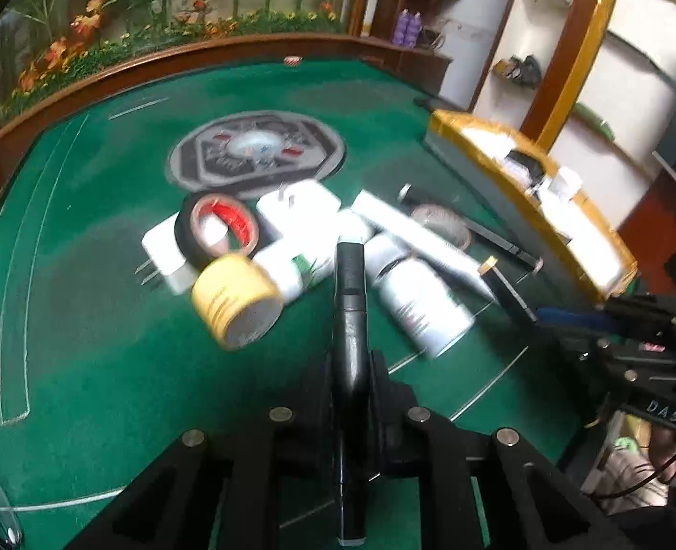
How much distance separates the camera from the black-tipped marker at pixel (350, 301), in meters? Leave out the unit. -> 0.121
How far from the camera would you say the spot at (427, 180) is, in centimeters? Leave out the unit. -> 25.6
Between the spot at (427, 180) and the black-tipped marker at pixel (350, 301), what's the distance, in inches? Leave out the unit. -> 7.3
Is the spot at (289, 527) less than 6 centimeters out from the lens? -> No.
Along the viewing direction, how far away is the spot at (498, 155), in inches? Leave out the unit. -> 12.1
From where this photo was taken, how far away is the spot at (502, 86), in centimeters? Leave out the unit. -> 94.1
